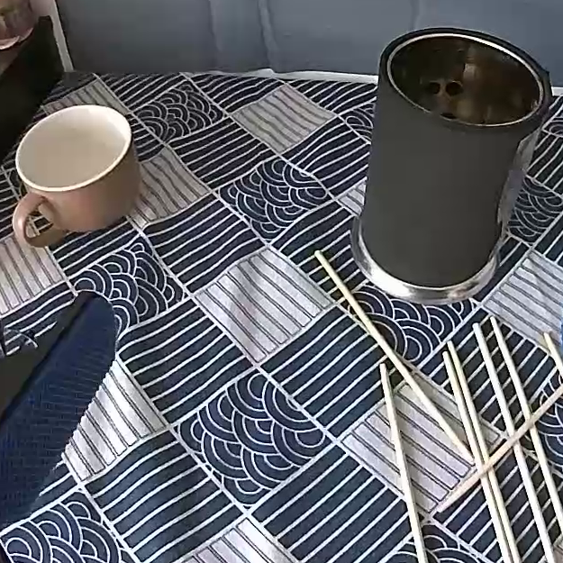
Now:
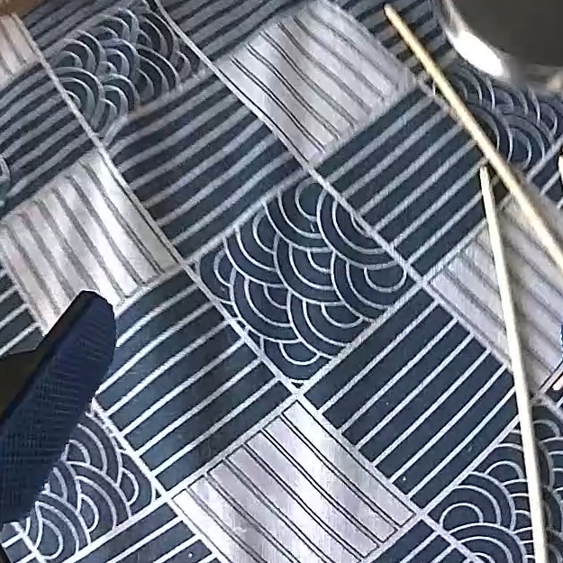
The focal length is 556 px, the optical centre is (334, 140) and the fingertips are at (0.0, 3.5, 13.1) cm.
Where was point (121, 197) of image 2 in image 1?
[126, 381]
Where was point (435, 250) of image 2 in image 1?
[345, 419]
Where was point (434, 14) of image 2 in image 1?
[352, 252]
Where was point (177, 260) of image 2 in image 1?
[165, 424]
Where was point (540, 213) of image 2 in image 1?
[427, 392]
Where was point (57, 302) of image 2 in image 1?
[80, 448]
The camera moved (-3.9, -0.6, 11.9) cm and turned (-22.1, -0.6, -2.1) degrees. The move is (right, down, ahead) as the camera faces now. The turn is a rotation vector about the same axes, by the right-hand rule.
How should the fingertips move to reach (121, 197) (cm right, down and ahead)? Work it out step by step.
Same point in image 1: (126, 381)
Lens distortion: too large to triangulate
Depth by eye ≈ 24.9 cm
Right of the camera ≈ -10.1 cm
Down from the camera ≈ 2.7 cm
Offset = (right, down, depth) - fingertips = (-10.1, 2.7, 24.9) - (0.0, 3.5, 13.1) = (-10.1, -0.8, 11.8) cm
Between the fingers? no
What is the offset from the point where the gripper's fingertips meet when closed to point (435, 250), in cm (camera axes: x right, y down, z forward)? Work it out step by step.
Same point in image 1: (345, 419)
Lens distortion: significant, but it mostly cancels in the depth
Corrected for the turn = (345, 419) rotated by (22.1, 0.6, 2.1) degrees = (344, 185)
Parallax in x = 344 - 435 = -91 px
Pixels from centre = 344 - 334 = 10 px
Depth = (focal length × move right - pixels from centre × move ahead) / parallax = (556 × (-3.9) - 10 × 11.9) / (-91) = (-2168.4 - 119) / (-91) = -2287.4 / (-91) = 25.1 cm
Right of the camera ≈ 4.7 cm
Down from the camera ≈ 5.1 cm
Offset = (right, down, depth) - fingertips = (4.7, 5.1, 25.1) - (0.0, 3.5, 13.1) = (4.7, 1.6, 12.0) cm
Between the fingers? no
